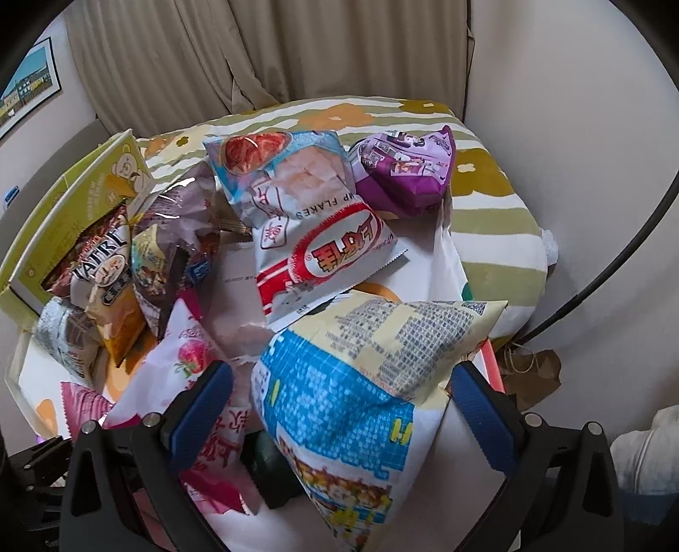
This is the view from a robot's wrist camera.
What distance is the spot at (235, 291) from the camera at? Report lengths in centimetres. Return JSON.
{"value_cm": 16.9}
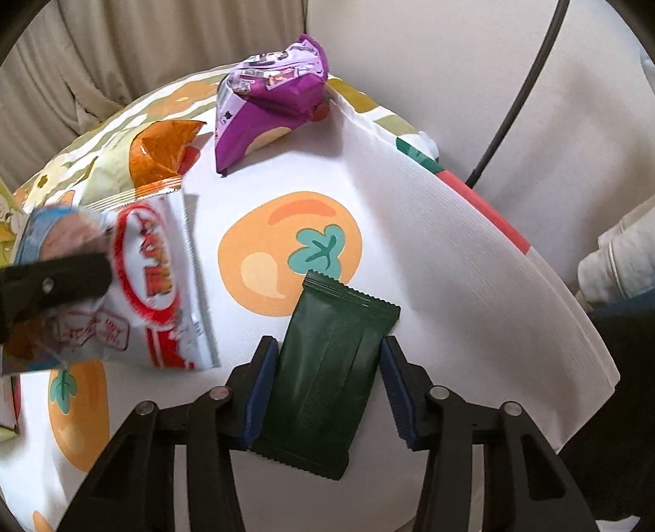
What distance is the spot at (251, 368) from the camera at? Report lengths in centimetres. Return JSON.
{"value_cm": 9.1}
